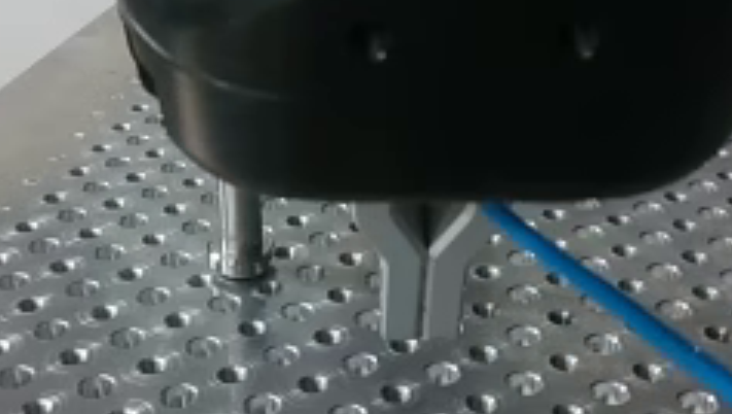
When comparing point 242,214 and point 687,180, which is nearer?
point 242,214

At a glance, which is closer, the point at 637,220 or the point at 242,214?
the point at 242,214

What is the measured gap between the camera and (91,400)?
0.21m

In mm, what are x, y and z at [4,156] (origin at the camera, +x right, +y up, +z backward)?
(-127, 18, -331)

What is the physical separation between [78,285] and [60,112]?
0.13 meters

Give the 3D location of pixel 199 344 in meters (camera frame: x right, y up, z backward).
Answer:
(-0.043, -0.035, -0.237)

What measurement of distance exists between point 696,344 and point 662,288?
0.03 metres

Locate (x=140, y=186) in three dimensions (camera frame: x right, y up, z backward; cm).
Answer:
(-7.5, 0.7, -31.2)

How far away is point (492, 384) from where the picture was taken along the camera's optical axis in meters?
0.22

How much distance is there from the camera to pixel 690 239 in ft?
0.95

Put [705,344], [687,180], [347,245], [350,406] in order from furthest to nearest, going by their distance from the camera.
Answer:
[687,180]
[347,245]
[705,344]
[350,406]

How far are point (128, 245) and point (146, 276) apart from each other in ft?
0.06

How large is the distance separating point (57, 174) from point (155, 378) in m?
0.12

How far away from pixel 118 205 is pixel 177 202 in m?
0.02

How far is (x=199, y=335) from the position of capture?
0.781ft

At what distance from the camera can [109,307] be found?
0.25m

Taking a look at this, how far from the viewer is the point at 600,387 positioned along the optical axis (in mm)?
226

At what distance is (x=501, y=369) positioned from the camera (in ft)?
0.75

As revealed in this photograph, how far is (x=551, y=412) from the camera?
8.49 inches

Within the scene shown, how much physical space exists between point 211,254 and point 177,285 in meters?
0.01

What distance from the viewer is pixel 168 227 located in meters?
0.29

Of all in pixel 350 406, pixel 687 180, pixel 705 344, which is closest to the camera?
pixel 350 406

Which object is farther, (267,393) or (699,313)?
(699,313)
